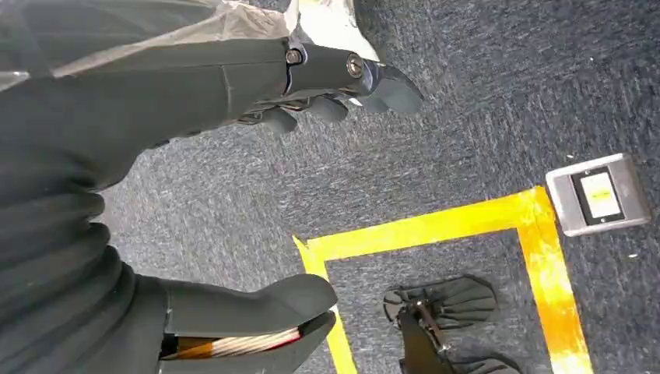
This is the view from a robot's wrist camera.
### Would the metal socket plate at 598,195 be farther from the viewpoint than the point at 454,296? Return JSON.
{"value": false}

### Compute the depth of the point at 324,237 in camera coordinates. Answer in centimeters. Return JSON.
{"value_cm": 81.8}

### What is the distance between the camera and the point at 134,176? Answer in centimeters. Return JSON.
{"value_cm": 117.8}

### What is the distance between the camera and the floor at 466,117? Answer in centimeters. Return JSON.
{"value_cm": 61.8}

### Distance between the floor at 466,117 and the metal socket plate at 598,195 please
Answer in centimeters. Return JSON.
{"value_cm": 25.0}

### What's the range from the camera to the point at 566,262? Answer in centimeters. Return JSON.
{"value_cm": 58.0}

